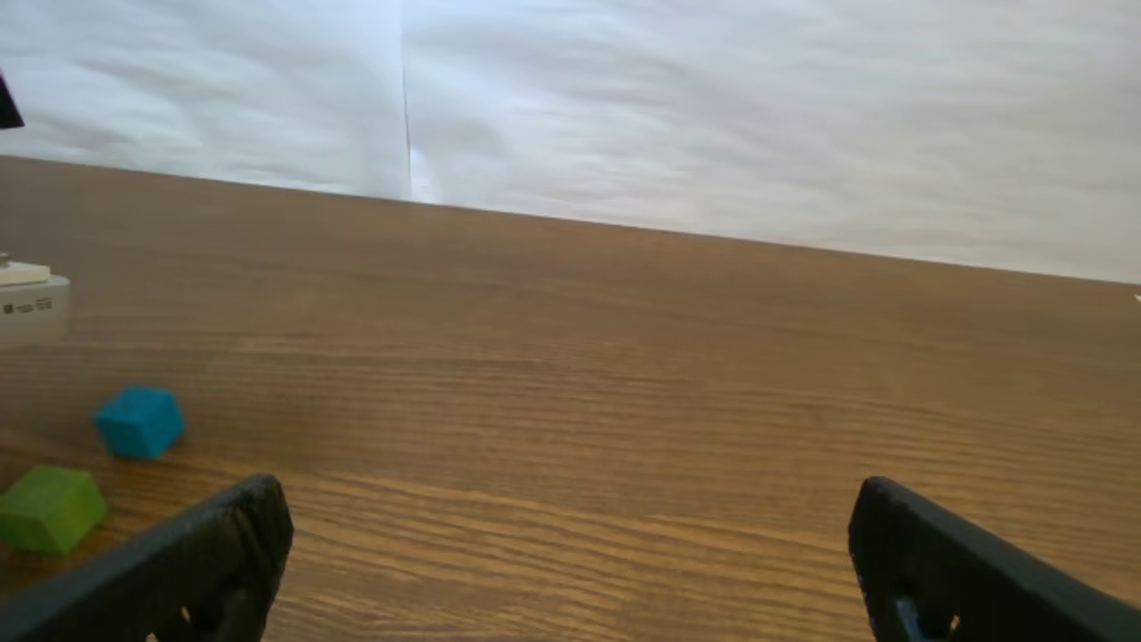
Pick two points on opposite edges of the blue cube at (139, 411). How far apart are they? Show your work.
Real size ≈ 3.8 cm
Edge pixels: (139, 387), (139, 457)
Size in the image = 457 - 387 = 70 px
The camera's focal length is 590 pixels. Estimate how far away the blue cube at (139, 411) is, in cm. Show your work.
Depth = focal length · real size / size in the image = 590 · 3.8 / 70 = 32.0 cm
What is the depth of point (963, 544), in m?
0.073
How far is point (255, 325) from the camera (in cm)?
42.8
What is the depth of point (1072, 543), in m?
0.318
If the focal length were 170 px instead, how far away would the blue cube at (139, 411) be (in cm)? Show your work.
Depth = focal length · real size / size in the image = 170 · 3.8 / 70 = 9.2 cm
